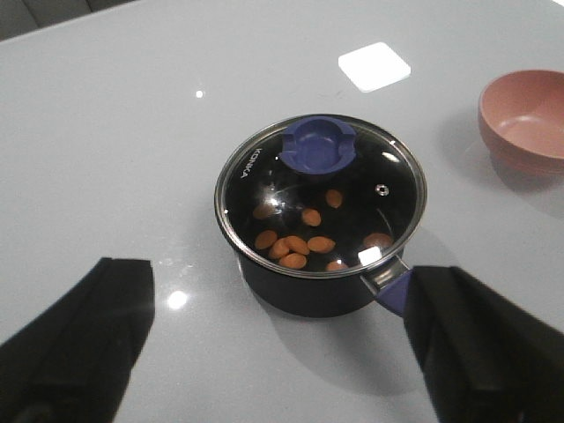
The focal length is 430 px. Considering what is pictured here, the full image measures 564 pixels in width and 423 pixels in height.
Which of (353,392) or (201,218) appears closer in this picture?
(353,392)

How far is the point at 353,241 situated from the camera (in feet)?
1.322

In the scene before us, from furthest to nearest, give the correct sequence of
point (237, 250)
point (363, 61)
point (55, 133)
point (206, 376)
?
point (363, 61) → point (55, 133) → point (206, 376) → point (237, 250)

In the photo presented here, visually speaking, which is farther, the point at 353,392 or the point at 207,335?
the point at 207,335

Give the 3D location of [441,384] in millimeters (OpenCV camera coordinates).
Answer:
(31, 38, 85)

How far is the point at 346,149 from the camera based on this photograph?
0.321m

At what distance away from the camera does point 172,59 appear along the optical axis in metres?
0.659

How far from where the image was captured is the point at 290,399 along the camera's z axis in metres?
0.344

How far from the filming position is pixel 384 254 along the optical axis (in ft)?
1.018

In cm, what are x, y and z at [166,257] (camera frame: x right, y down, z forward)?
(-11.8, 6.6, 43.7)

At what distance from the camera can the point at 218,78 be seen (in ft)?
2.034

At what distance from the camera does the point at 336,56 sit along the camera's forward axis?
0.632m

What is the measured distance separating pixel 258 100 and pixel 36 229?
30.7 centimetres

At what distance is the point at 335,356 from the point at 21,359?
32.3cm

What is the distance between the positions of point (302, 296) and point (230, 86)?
36.0 cm

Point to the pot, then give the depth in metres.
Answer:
[304,285], 0.329 metres

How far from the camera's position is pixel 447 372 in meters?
0.082

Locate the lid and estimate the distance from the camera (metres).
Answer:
(322, 207), 0.394 metres

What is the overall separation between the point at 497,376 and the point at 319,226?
342 mm
